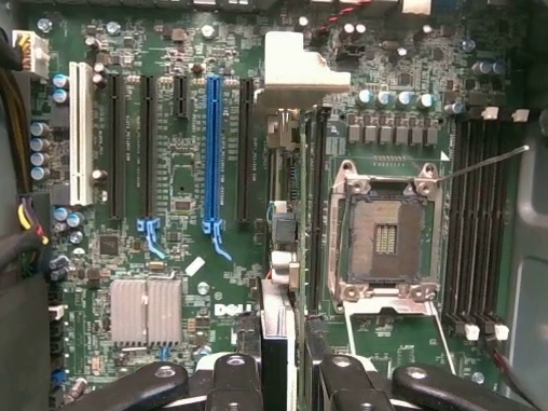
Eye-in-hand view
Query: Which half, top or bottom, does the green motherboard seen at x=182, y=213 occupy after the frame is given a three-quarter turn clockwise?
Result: Bottom
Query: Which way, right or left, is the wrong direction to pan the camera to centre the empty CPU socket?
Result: Left
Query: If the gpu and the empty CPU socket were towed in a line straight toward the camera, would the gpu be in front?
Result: Yes
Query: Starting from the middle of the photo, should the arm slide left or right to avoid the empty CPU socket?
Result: Left
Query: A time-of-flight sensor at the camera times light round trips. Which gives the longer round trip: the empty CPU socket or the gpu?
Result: The empty CPU socket
